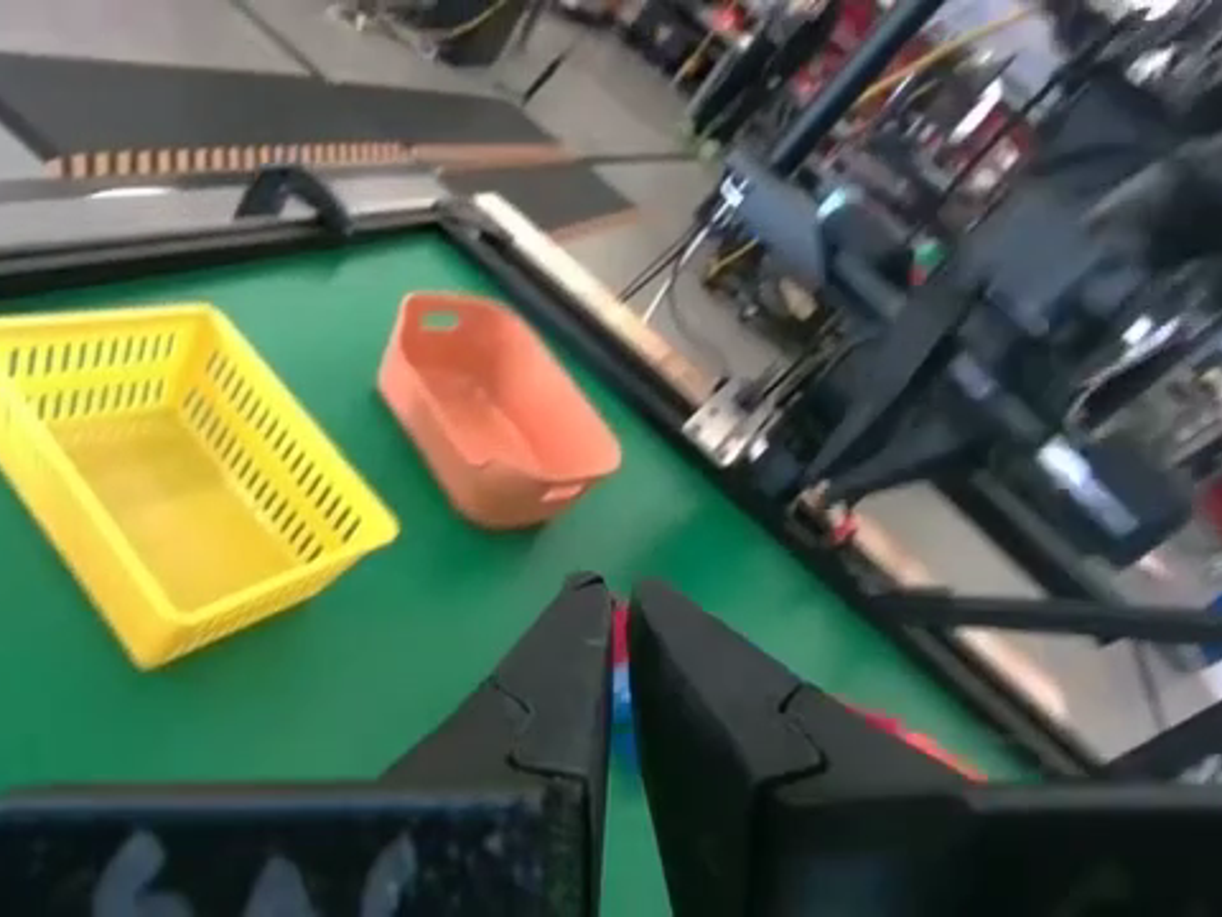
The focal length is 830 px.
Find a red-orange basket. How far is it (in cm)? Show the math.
Location: (507, 431)
Endpoints: (403, 301), (564, 508)
Span in the image = √((564 - 403)² + (508 - 301)²) = 262 px
Actual span ≈ 16.6 cm
Depth = focal length · actual span / span in the image = 830 · 16.6 / 262 = 52.6 cm
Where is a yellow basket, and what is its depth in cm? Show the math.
Location: (197, 497)
Endpoints: (43, 526), (269, 370)
Span in the image = √((269 - 43)² + (526 - 370)²) = 275 px
Actual span ≈ 11.8 cm
Depth = focal length · actual span / span in the image = 830 · 11.8 / 275 = 35.6 cm
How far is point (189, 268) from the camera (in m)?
0.51
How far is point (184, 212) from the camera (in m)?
2.12
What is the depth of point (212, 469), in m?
0.41
